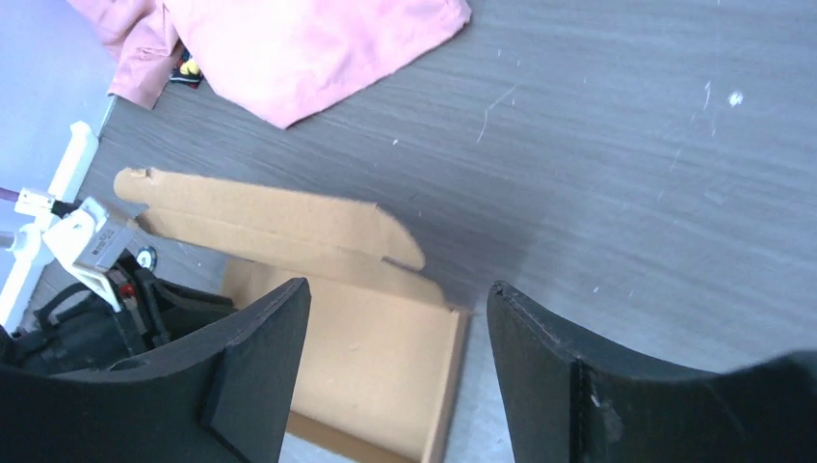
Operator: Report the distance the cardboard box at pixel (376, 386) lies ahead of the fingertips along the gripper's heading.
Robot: Close to 5.0 cm.
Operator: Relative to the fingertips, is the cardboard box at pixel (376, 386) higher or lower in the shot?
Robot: In the shot, the cardboard box at pixel (376, 386) appears lower than the fingertips.
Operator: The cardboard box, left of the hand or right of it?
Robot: Left.
